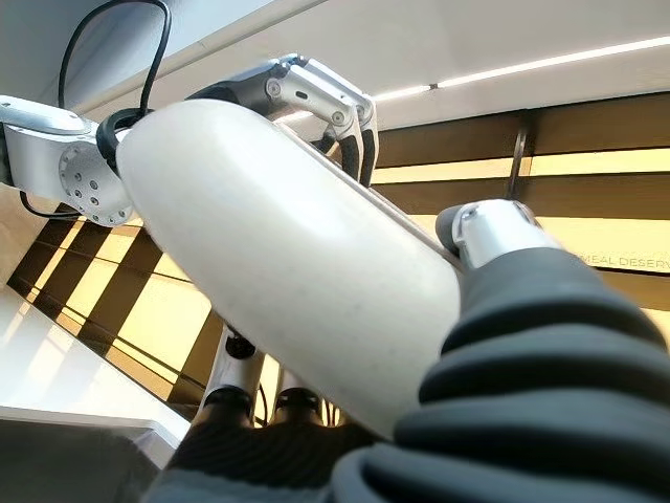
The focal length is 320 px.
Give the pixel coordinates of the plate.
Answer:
(284, 253)

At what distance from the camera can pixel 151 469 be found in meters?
0.508
